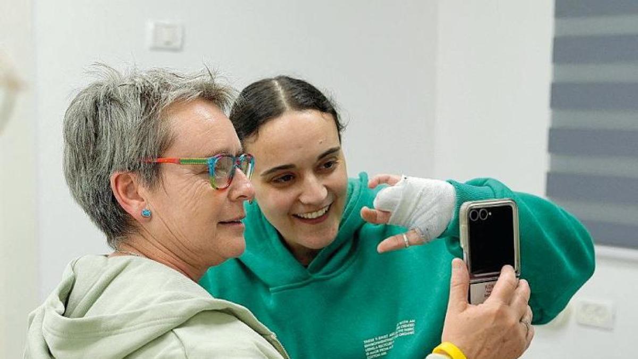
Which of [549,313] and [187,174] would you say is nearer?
[187,174]

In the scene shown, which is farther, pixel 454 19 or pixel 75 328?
pixel 454 19

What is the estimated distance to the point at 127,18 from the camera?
9.13 ft

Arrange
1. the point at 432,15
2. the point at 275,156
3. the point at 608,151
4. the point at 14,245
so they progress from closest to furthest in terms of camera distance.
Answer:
the point at 275,156 < the point at 14,245 < the point at 608,151 < the point at 432,15

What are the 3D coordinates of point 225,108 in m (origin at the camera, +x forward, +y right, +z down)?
(1.34, -0.16, -0.12)

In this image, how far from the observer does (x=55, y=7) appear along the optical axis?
260 centimetres

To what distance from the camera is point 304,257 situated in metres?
1.82

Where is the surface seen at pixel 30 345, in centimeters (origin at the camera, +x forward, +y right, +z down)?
(117, -43, 25)

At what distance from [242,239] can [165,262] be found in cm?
14

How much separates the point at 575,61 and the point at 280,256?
191 centimetres

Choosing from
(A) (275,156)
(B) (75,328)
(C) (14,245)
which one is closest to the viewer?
(B) (75,328)

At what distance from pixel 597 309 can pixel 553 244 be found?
64.2 inches

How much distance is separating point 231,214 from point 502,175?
2348 millimetres

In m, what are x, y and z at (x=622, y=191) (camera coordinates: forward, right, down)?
(3.08, 1.19, 0.05)

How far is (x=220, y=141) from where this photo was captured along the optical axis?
1.26 m

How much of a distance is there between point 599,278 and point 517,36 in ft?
3.49

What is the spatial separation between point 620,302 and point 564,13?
46.2 inches

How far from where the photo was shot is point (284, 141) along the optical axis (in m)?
1.65

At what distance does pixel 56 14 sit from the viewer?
2.61 metres

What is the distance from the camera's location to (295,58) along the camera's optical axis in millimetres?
3268

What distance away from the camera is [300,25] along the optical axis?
3.29 metres

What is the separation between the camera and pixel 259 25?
3146 millimetres

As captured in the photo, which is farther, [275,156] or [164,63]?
[164,63]
